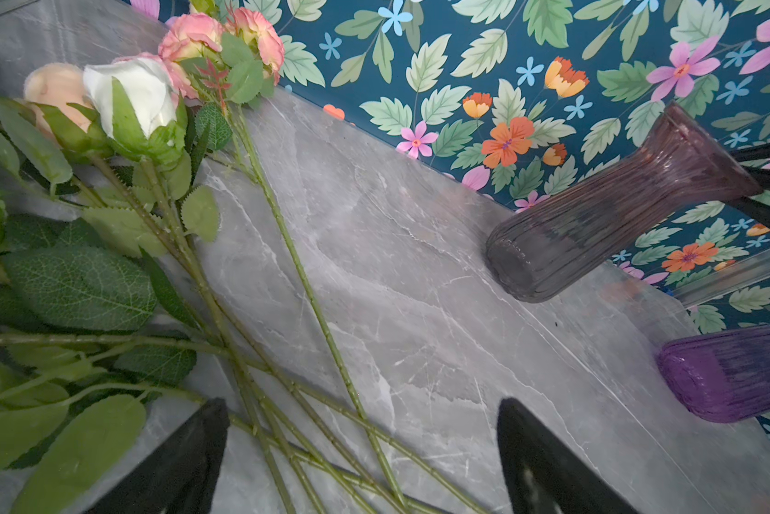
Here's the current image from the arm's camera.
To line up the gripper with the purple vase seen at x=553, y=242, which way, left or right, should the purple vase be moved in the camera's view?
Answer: Left.
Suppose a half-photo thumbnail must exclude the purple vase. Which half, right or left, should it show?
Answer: Left.
